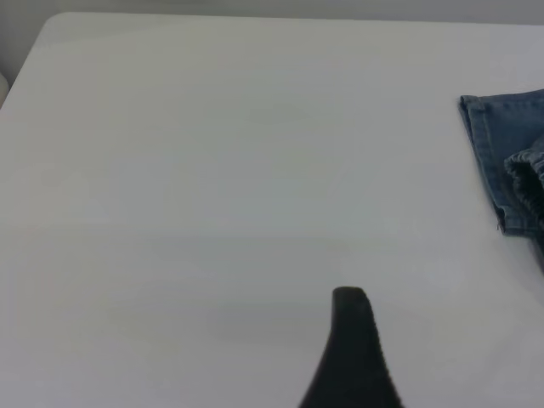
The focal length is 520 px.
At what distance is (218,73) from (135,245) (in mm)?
261

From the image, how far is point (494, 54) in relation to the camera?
670mm

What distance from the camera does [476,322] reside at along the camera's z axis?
460mm

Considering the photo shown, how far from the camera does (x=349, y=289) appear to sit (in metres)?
0.478

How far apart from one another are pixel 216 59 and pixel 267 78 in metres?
0.074

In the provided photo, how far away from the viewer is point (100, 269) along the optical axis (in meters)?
0.487

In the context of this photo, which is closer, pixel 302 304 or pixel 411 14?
pixel 302 304

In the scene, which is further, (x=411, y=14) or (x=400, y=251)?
(x=411, y=14)

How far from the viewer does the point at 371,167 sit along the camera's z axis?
56.2 centimetres

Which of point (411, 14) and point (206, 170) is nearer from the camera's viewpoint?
point (206, 170)

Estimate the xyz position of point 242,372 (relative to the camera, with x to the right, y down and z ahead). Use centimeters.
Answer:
(-2.9, 13.5, 43.2)

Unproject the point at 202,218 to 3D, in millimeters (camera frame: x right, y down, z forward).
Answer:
(-75, 9, 522)

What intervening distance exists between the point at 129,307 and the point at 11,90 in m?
0.338

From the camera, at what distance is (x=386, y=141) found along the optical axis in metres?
0.584

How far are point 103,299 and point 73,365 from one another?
0.061 metres

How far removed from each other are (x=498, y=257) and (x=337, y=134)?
0.214 meters

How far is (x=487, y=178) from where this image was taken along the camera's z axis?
544mm

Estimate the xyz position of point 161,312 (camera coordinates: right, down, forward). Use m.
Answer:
(-0.103, 0.091, 0.462)

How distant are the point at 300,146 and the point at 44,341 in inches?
12.51

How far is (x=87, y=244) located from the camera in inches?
19.78

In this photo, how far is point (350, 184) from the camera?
0.549m
